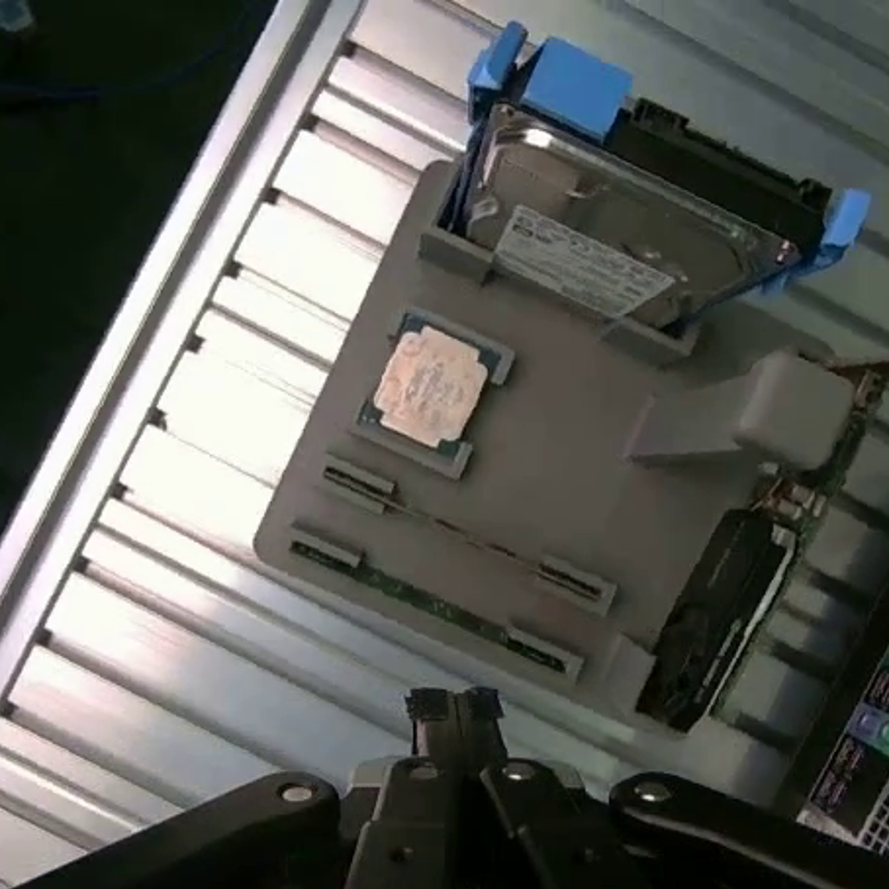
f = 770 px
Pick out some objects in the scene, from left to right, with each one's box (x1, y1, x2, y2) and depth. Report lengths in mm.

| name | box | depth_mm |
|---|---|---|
| gray plastic tray | [255, 164, 826, 713] | 362 |
| CPU processor | [356, 309, 513, 478] | 348 |
| hard drive | [462, 100, 830, 331] | 232 |

